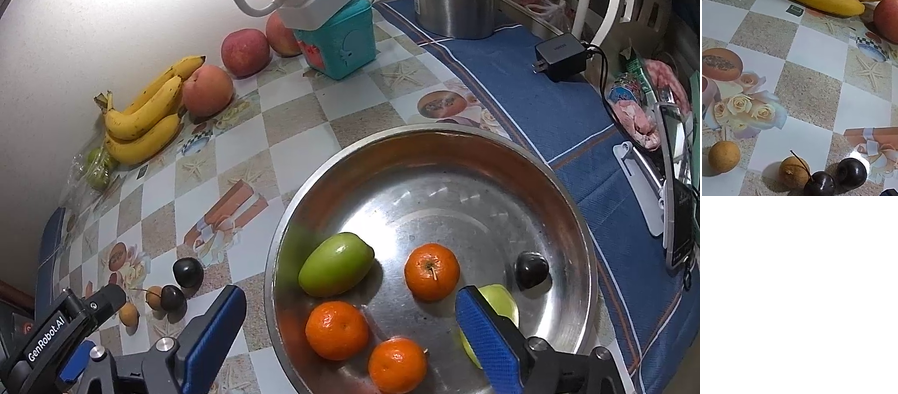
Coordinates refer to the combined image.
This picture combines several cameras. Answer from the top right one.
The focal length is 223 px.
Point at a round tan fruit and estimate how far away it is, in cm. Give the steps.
Location: (723, 156)
Endpoints: (713, 145), (734, 166)
Size in pixels = sqrt((734 - 713)**2 + (166 - 145)**2) = 30 px
True size ~ 2.3 cm
Distance = focal length * true size / size in pixels = 223 * 2.3 / 30 = 17.1 cm
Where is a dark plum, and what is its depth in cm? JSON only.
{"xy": [851, 172], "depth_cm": 17.8}
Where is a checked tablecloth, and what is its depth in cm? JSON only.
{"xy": [804, 93], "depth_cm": 22.3}
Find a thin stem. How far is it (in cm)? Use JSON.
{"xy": [800, 160], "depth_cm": 16.6}
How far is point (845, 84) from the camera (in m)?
0.235
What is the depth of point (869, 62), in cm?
25.6
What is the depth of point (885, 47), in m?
0.277
